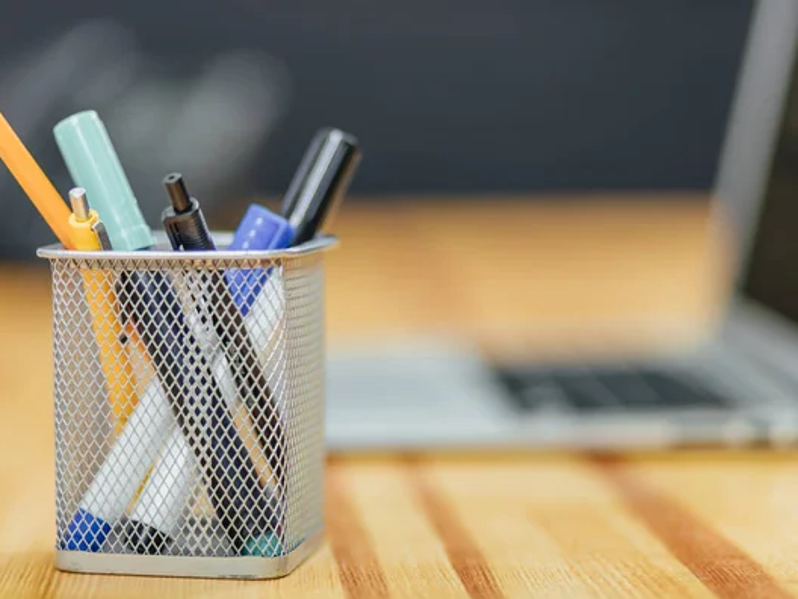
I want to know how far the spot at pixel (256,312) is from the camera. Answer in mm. 595 mm
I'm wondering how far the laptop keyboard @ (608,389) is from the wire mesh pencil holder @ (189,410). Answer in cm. 30.9 cm
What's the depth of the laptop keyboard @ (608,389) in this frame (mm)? 851 mm
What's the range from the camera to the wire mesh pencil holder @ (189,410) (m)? 0.591 m
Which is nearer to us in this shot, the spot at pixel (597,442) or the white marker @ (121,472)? the white marker @ (121,472)
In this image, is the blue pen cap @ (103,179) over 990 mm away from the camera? no
